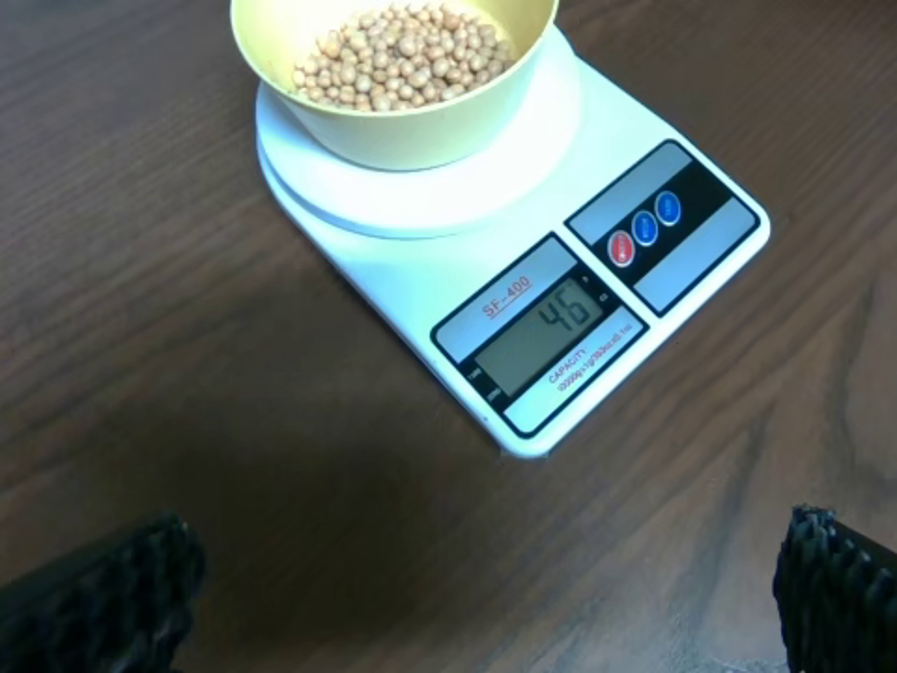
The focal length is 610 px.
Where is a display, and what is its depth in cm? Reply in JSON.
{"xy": [561, 316], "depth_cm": 23.5}
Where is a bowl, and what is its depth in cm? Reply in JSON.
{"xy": [417, 139], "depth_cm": 21.3}
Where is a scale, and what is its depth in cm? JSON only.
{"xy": [541, 253], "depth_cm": 24.4}
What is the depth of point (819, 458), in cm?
22.9
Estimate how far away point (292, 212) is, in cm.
25.3
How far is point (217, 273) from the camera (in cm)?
26.6
